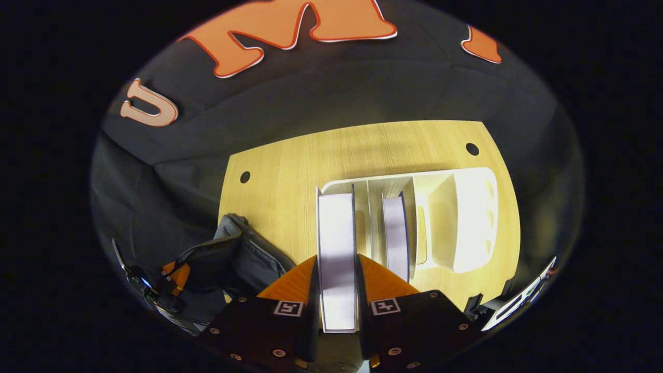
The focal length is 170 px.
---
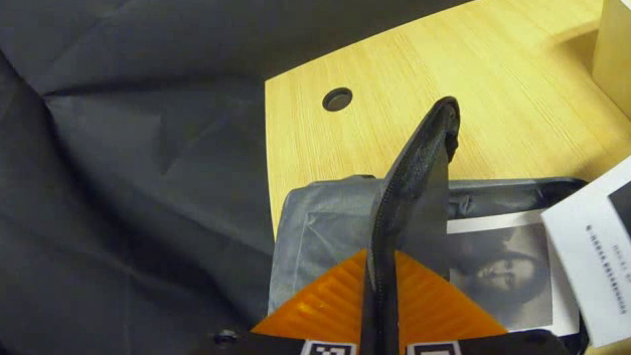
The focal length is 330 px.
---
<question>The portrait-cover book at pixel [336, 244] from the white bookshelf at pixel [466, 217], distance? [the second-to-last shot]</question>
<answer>256 mm.</answer>
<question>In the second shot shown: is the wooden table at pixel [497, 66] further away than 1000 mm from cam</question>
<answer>No.</answer>
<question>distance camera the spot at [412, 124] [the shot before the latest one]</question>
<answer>492 mm.</answer>
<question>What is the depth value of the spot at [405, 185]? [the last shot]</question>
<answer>144 mm.</answer>
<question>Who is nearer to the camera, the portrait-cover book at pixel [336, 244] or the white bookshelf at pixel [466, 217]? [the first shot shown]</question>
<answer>The portrait-cover book.</answer>
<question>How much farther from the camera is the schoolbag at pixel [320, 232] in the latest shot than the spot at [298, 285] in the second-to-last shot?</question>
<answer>316 mm.</answer>
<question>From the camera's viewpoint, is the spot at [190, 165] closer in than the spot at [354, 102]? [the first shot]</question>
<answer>No.</answer>
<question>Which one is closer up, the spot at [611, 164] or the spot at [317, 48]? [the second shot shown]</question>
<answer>The spot at [611, 164].</answer>
